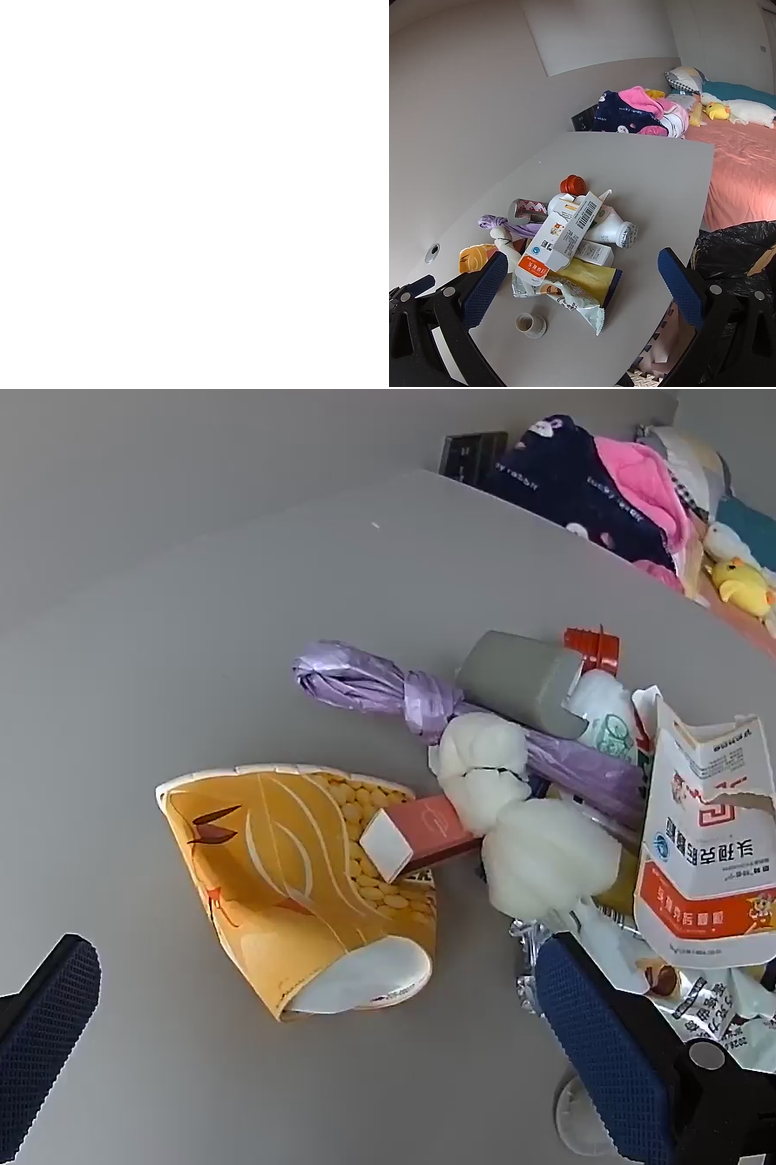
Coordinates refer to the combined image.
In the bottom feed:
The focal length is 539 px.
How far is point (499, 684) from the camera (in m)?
0.187
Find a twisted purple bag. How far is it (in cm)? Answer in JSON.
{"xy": [380, 685], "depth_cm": 19.2}
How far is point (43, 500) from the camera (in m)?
0.239
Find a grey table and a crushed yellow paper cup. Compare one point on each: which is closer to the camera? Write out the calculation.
Grey table: pixel (75, 737), depth: about 22.9 cm
Crushed yellow paper cup: pixel (310, 885), depth: about 16.0 cm
Compare the depths: 16.0 < 22.9
Answer: crushed yellow paper cup
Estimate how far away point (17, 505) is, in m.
0.228
